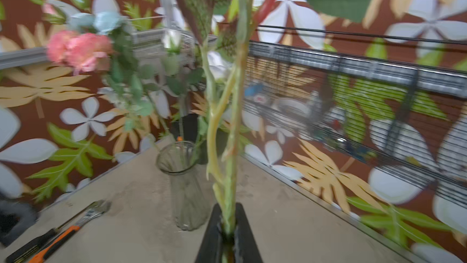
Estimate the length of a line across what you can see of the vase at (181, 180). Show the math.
Real size ≈ 22.7 cm
Edges: (172, 144), (193, 229)
Apparent size = √((193 - 172)² + (229 - 144)²) = 88 px
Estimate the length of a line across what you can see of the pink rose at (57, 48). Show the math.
Real size ≈ 5.8 cm
Edges: (51, 60), (67, 30)
Apparent size = √((67 - 51)² + (60 - 30)²) = 34 px
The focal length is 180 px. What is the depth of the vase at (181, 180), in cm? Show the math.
Depth = focal length · real size / apparent size = 180 · 22.7 / 88 = 46.4 cm
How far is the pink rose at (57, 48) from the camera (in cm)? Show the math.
Depth = focal length · real size / apparent size = 180 · 5.8 / 34 = 30.7 cm
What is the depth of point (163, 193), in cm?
58.0
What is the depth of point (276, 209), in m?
0.53
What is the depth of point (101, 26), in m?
0.37
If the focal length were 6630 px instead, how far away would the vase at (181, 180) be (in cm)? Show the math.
Depth = focal length · real size / apparent size = 6630 · 22.7 / 88 = 1710.2 cm
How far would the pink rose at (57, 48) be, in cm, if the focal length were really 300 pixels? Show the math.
Depth = focal length · real size / apparent size = 300 · 5.8 / 34 = 51.2 cm
